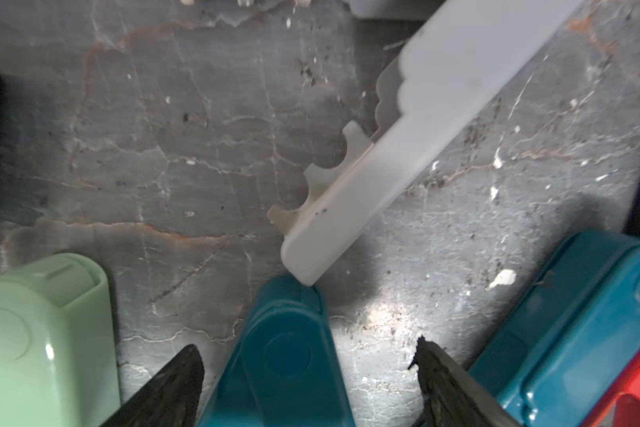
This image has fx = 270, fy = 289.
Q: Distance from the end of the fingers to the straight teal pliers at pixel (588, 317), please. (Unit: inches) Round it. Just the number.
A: 4
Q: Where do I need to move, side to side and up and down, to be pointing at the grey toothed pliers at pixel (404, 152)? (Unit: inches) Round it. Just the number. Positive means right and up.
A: 1, 3
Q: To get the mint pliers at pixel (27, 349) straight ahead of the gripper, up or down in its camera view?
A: up
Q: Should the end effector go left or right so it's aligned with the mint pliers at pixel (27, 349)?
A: left
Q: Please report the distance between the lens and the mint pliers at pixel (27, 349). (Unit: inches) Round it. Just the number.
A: 3
